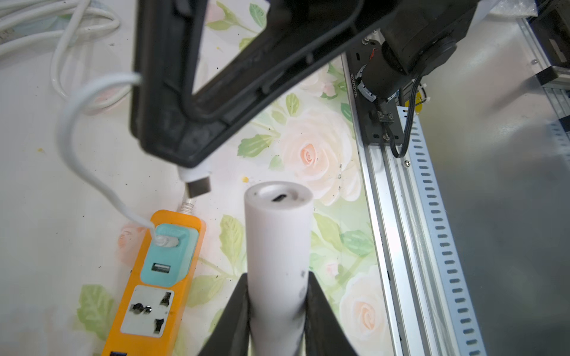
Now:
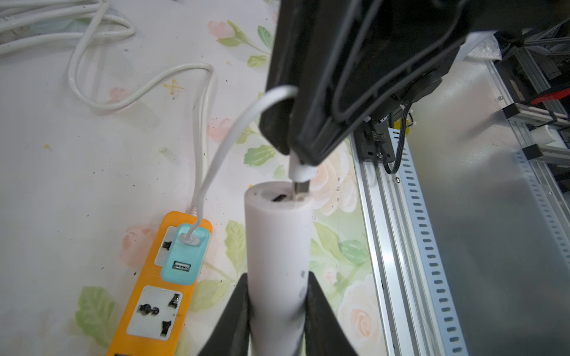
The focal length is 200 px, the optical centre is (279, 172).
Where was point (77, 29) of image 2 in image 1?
[62, 27]
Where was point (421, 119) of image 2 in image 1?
[436, 94]
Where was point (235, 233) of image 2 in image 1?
[230, 228]
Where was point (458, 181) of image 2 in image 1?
[479, 161]
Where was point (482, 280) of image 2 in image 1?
[504, 268]
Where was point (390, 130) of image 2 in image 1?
[399, 109]
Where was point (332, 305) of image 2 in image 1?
[333, 298]
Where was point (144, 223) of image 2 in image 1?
[138, 221]
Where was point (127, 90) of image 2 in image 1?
[115, 86]
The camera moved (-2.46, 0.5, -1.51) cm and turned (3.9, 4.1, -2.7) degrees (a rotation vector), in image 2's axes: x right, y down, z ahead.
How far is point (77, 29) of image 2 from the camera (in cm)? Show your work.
Same point in image 1: (62, 27)
Lens distortion: small, but non-square pixels can throw off triangulation
Estimated depth ≈ 27.1 cm
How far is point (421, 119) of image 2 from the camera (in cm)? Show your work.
Same point in image 1: (436, 94)
Lens distortion: small
With the camera's turn undone = (436, 94) rotated by (-3.9, -4.1, 2.7) degrees = (414, 119)
Disparity in x = 414 − 421 = -7 px, too small to triangulate
Estimated depth ≈ 42.4 cm
